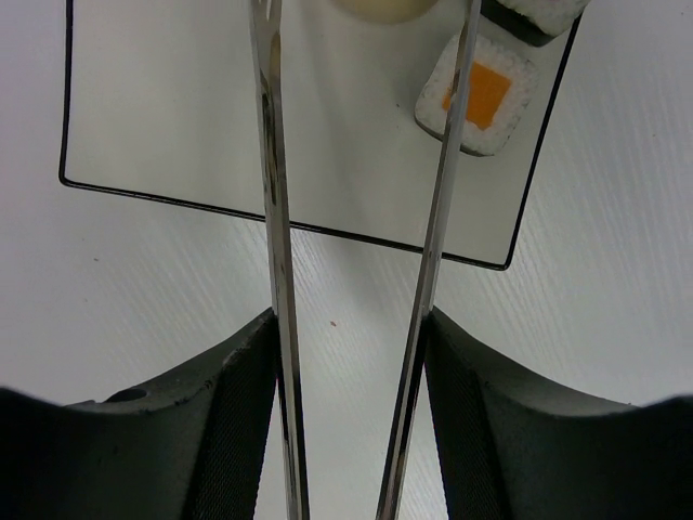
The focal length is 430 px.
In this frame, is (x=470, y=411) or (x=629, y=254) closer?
(x=470, y=411)

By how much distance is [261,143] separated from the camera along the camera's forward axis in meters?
0.203

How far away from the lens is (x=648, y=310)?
226 mm

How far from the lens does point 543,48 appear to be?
0.181 meters

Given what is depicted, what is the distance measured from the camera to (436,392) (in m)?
0.118

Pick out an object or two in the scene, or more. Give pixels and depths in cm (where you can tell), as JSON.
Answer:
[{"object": "orange-centred roll", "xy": [476, 95], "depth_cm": 17.0}, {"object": "beige ball", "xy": [381, 7]}]

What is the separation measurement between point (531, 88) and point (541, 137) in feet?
0.094

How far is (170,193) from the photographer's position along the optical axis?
0.697 ft

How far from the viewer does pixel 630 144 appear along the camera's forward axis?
0.665 ft

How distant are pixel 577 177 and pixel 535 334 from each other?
3.40 inches

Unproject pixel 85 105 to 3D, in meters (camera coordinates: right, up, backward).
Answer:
(-0.127, 0.074, -0.200)

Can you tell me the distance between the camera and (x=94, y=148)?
0.207m

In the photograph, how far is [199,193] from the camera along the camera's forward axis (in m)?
0.212

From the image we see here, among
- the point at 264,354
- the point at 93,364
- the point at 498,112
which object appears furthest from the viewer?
the point at 93,364

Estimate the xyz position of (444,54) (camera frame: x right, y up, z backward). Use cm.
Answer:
(3.7, 8.3, -16.9)

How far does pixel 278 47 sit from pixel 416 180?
0.087 meters

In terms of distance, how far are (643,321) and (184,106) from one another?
0.262 metres

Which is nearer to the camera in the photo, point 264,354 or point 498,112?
point 264,354
